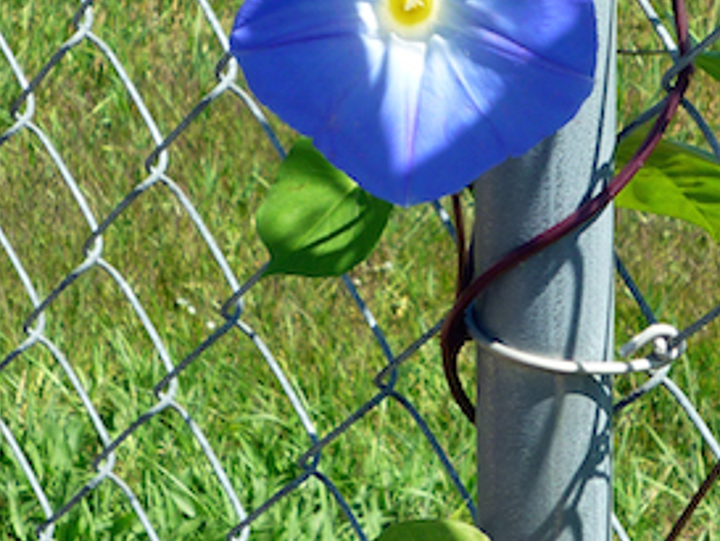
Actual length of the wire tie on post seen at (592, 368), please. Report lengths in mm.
60 mm
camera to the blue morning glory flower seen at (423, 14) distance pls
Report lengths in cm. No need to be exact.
59 cm
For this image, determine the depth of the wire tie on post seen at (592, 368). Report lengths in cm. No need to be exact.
63 cm
